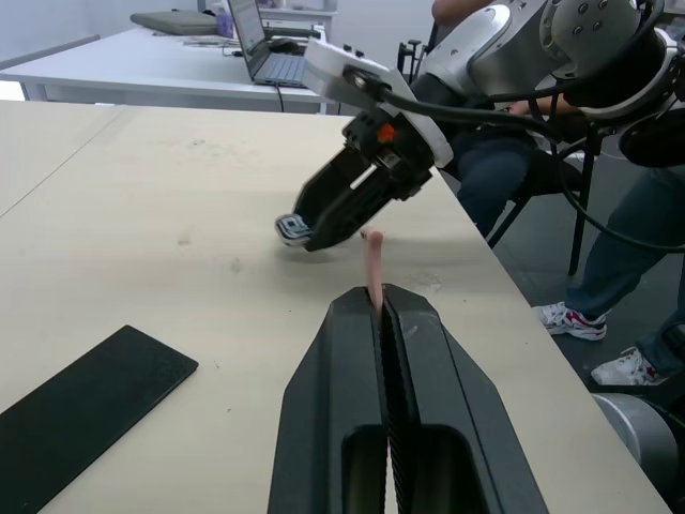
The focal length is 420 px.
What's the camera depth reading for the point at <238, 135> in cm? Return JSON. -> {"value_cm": 55}
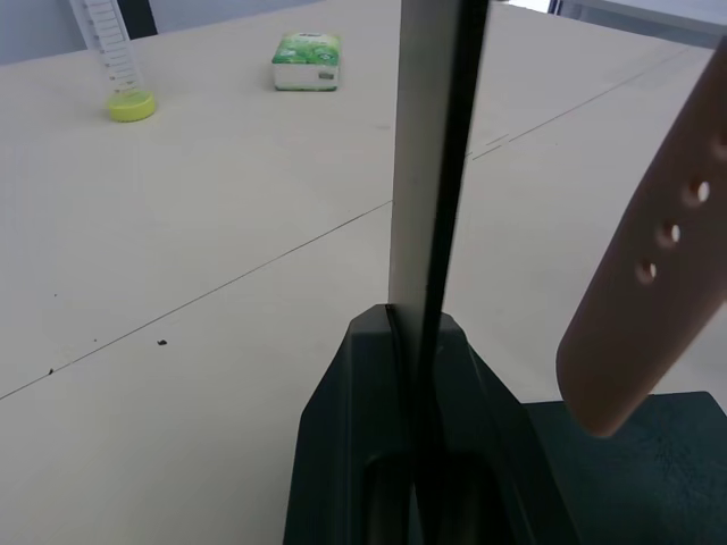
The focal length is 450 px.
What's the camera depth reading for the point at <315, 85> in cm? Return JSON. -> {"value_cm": 38}
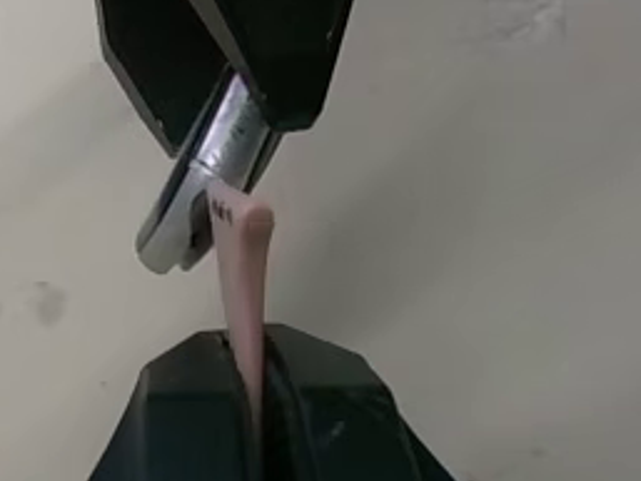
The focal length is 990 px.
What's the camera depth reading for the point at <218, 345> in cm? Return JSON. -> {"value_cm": 9}
